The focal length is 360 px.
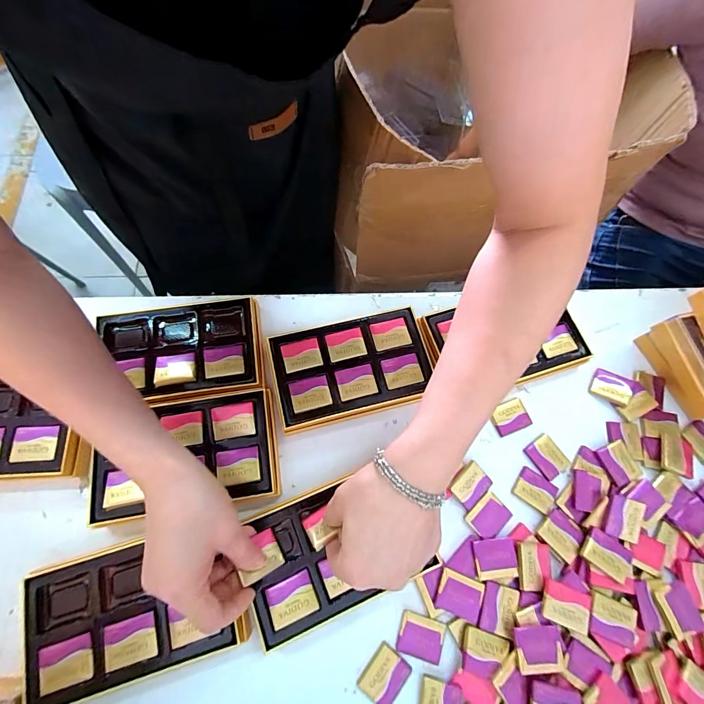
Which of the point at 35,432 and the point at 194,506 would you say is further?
the point at 35,432

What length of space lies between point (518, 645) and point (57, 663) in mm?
377

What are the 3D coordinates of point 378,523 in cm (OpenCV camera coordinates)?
(1.7, 11.2, 23.3)

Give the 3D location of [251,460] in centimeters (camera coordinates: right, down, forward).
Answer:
(-9.5, 10.3, 33.8)

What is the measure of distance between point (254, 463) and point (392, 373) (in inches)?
6.35

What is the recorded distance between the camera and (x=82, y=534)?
0.337 metres

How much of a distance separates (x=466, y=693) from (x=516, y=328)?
0.316 meters

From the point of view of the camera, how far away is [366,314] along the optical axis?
43.3 cm

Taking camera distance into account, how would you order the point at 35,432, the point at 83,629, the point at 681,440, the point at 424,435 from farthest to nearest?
the point at 681,440, the point at 35,432, the point at 83,629, the point at 424,435

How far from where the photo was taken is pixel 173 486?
0.816 feet

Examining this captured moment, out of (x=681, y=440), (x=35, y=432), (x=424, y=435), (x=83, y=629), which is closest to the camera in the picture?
(x=424, y=435)

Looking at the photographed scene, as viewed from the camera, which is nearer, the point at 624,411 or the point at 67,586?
the point at 67,586

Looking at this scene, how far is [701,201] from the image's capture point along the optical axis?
23.39 inches

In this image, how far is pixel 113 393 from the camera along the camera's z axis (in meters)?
0.263

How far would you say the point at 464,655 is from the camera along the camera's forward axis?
313 millimetres

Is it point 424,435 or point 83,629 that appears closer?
point 424,435

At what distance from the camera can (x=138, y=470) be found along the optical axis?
25.0 centimetres

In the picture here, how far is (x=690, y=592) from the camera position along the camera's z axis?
336 millimetres

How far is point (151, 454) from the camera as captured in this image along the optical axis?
25.3cm

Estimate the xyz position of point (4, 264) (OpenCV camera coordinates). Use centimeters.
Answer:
(-23.9, -6.1, 24.6)

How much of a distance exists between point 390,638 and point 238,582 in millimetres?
150

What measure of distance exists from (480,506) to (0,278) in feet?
1.430

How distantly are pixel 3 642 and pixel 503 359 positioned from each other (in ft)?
1.550
